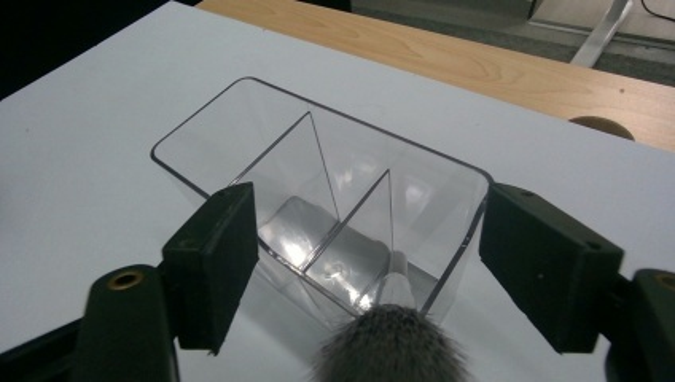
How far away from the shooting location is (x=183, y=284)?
0.227 ft

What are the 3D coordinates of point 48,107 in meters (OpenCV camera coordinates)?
(-0.312, -0.092, 0.372)

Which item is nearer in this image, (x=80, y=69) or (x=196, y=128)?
(x=196, y=128)

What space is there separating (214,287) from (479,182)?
88mm

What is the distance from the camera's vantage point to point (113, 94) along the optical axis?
368 mm

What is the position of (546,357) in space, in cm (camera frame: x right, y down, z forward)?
(10.3, 8.1, 16.7)

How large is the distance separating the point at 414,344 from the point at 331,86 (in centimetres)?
29.8

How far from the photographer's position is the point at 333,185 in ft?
0.637

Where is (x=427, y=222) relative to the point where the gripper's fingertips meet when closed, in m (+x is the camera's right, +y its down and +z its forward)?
(0.033, 0.006, 0.048)

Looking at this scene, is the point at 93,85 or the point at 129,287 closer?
the point at 129,287

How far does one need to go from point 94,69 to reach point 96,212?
0.229m

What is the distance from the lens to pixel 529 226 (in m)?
0.080

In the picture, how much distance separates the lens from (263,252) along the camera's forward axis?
125 millimetres

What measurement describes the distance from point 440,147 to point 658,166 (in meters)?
0.135

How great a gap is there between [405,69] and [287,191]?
0.773 feet

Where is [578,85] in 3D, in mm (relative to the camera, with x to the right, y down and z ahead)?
(213, -94, 301)

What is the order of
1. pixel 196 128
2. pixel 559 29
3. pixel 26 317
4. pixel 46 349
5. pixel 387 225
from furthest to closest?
pixel 559 29
pixel 26 317
pixel 387 225
pixel 196 128
pixel 46 349

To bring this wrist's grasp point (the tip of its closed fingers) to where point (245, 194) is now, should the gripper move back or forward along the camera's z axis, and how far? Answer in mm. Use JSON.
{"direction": "back", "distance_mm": 20}

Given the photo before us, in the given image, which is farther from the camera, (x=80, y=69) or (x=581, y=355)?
(x=80, y=69)

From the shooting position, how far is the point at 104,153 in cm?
31.3

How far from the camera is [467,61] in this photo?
13.57 inches

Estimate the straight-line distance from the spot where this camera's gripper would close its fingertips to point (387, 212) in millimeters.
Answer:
61

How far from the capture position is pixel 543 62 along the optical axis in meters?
0.326

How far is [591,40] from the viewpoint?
1259 millimetres

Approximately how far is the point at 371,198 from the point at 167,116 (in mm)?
266

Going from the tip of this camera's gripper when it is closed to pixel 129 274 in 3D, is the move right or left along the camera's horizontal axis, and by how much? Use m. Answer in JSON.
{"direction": "left", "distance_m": 0.049}

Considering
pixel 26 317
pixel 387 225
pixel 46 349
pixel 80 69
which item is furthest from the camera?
pixel 80 69
